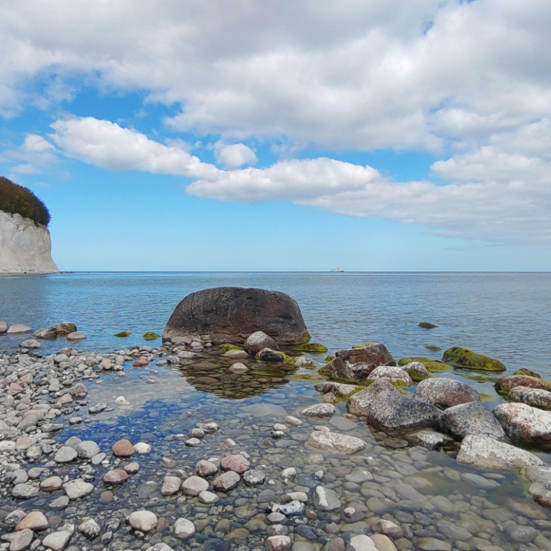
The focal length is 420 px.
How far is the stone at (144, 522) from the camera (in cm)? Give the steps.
Endpoints: (128, 519), (157, 519)
Real size ≈ 31.0 cm
Size in pixels = 157 − 128 = 29 px
Depth = focal length × real size ÷ size in pixels = 420 × 31.0 ÷ 29 = 449.0 cm
